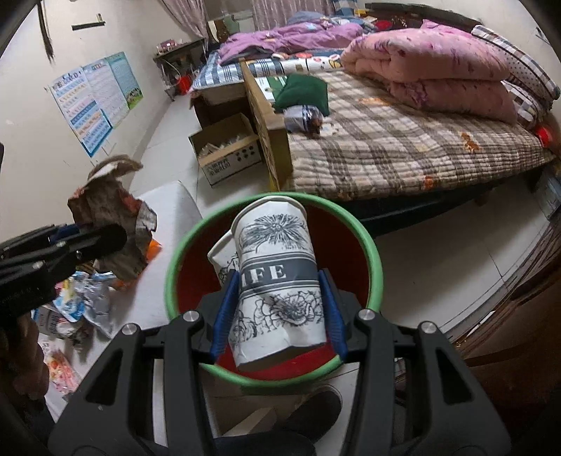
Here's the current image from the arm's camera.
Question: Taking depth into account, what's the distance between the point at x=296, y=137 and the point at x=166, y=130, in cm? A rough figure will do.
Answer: approx. 181 cm

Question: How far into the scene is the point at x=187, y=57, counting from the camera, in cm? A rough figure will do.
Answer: approx. 216 cm

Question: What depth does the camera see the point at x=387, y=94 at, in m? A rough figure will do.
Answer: approx. 0.63 m

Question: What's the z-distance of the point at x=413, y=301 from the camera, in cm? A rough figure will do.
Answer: approx. 59 cm

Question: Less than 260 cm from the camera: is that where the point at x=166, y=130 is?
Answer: yes

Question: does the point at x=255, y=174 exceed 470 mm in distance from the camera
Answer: yes

